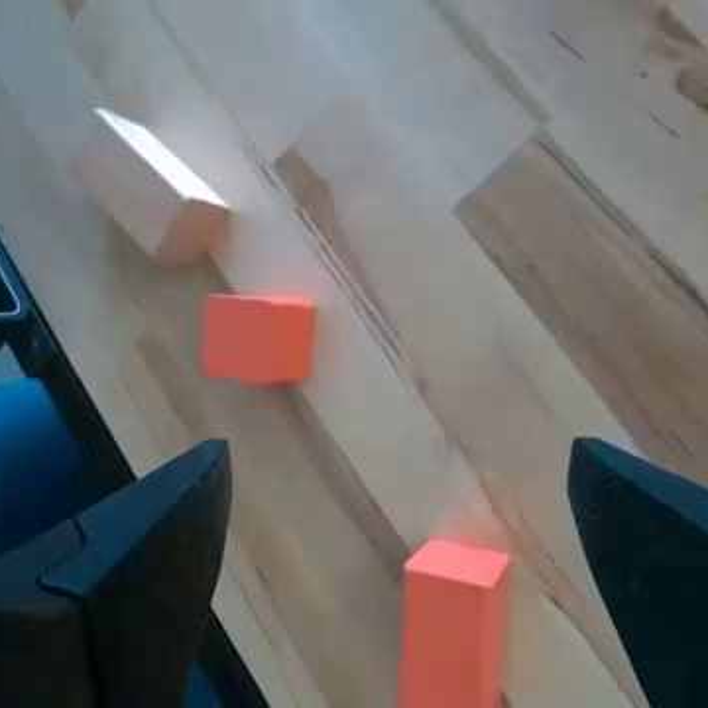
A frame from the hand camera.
Q: If this image were rotated a full 360 degrees, on which side of the red block near (453,602) would the red cube near (260,337) be, right or left?
A: Left.
Q: Which way would a fan aimed from the red cube near (260,337) at the red block near (453,602) push the air, left or right as seen by the camera?
A: Right.
Q: Right or left: which direction should I push the pale block near (158,187) to close its gap with the photo's centre line?
A: Right.
